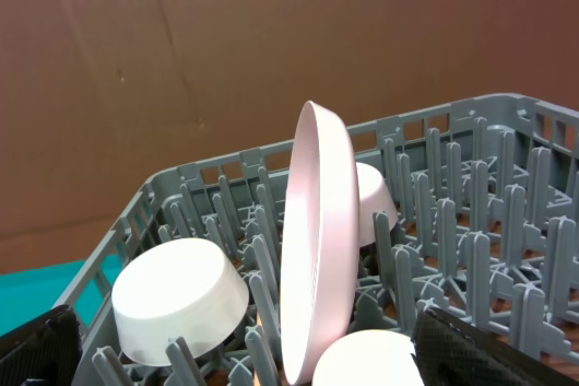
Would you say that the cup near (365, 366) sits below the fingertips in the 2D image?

Yes.

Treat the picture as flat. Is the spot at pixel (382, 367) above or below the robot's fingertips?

Below.

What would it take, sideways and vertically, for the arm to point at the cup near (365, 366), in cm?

4.9 cm right, 5.5 cm down.

